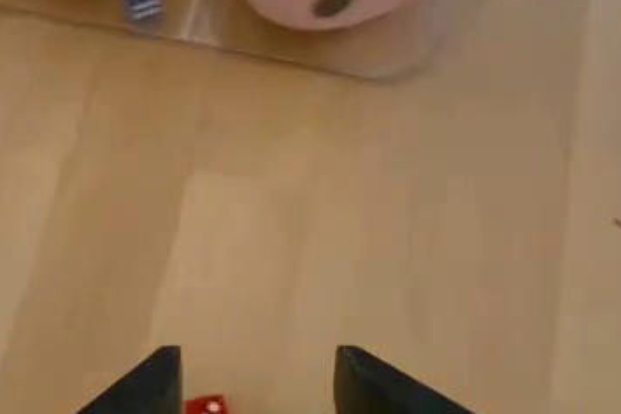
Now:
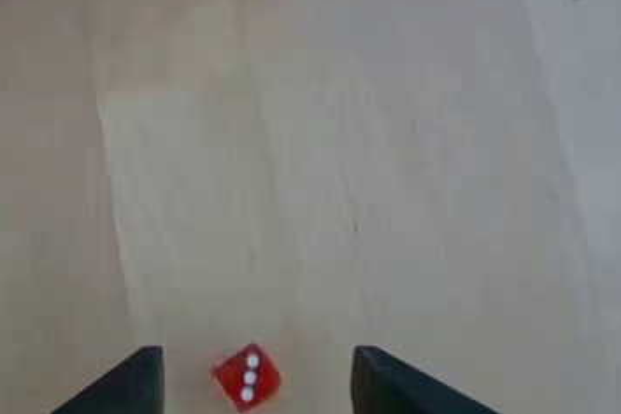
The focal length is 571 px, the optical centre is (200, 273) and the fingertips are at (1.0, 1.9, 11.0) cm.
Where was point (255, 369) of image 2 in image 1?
[214, 413]
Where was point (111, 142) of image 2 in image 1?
[186, 210]
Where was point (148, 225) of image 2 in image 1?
[186, 281]
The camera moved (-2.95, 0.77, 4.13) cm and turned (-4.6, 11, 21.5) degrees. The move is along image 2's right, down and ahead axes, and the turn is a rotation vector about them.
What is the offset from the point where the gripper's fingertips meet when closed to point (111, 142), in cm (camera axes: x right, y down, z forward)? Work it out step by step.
Same point in image 1: (186, 210)
Lens distortion: small
Corrected for the turn = (186, 210) rotated by (4.6, -11, -21.5) degrees = (44, 193)
Disparity in x = 44 − 111 = -67 px
Pixels from centre = 44 − 200 = -156 px
Depth = (focal length × move right − pixels from centre × move ahead) / disparity = (571 × (-2.95) − (-156) × 4.13) / (-67) = (-1684.45 − (-644.28)) / (-67) = -1040.17 / (-67) = 15.5 cm
Right of the camera = (x − centre x) × depth / focal length = (111 − 200) × 15.5 / 571 = -2.4 cm
Down from the camera = (y − centre y) × depth / focal length = (142 − 273) × 15.5 / 571 = -3.6 cm
From the fingertips = (right, down, depth) − fingertips = (-2.4, -3.6, 15.5) − (1.0, 1.9, 11.0) = (-3.4, -5.5, 4.5) cm
Between the fingers? no
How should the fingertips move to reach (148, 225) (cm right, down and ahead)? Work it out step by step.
Same point in image 1: (186, 281)
Lens distortion: small
Corrected for the turn = (186, 281) rotated by (4.6, -11, -21.5) degrees = (72, 261)
Disparity in x = 72 − 148 = -76 px
Pixels from centre = 72 − 200 = -128 px
Depth = (focal length × move right − pixels from centre × move ahead) / disparity = (571 × (-2.95) − (-128) × 4.13) / (-76) = (-1684.45 − (-528.64)) / (-76) = -1155.81 / (-76) = 15.2 cm
Right of the camera = (x − centre x) × depth / focal length = (148 − 200) × 15.2 / 571 = -1.4 cm
Down from the camera = (y − centre y) × depth / focal length = (225 − 273) × 15.2 / 571 = -1.3 cm
From the fingertips = (right, down, depth) − fingertips = (-1.4, -1.3, 15.2) − (1.0, 1.9, 11.0) = (-2.4, -3.2, 4.2) cm
Between the fingers? no
